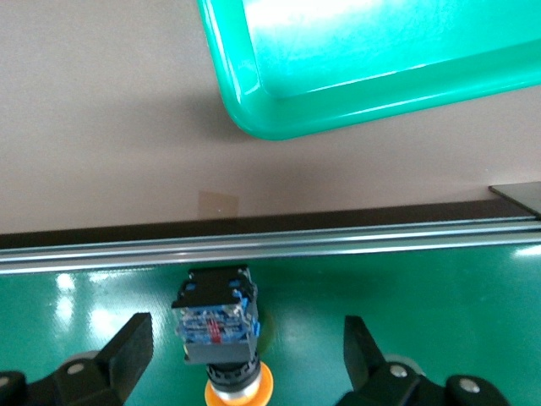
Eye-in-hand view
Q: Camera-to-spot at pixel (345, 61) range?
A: about 19.4 centimetres
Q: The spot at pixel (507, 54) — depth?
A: about 18.2 centimetres
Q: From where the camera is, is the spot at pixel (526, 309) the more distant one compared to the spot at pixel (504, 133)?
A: no
